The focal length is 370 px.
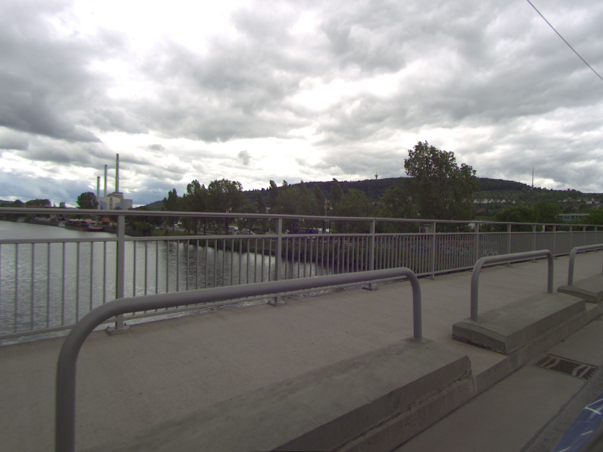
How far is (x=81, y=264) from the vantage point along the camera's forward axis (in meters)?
3.90

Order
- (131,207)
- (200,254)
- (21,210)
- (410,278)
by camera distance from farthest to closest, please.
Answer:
(410,278) > (200,254) > (131,207) > (21,210)

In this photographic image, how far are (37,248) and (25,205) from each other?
0.42 metres

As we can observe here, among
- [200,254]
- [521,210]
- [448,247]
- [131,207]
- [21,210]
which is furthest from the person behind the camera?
[521,210]

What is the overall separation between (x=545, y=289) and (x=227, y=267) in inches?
251

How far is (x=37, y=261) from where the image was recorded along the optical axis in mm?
3649

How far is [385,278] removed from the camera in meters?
7.44

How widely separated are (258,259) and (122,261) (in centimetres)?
188

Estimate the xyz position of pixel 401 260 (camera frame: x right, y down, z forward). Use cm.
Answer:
(206, 69, 775)

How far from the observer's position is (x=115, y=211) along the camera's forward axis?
4.11 m

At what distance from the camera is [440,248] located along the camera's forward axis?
8.75 meters

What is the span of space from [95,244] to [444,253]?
24.7ft

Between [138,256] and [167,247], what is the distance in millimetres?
337

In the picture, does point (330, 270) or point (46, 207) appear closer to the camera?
point (46, 207)

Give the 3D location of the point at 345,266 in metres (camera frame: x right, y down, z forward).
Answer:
(0.78, 0.69, 6.60)

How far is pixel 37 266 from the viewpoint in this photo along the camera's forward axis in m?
3.65

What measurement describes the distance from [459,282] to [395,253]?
1523 mm

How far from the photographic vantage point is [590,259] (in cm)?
1379

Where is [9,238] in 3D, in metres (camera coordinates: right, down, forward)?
(-2.74, 0.11, 3.48)

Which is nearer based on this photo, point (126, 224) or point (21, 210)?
point (21, 210)

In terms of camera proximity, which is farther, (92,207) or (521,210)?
(521,210)

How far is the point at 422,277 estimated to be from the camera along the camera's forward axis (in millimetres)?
8434

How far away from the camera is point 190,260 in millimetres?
4680
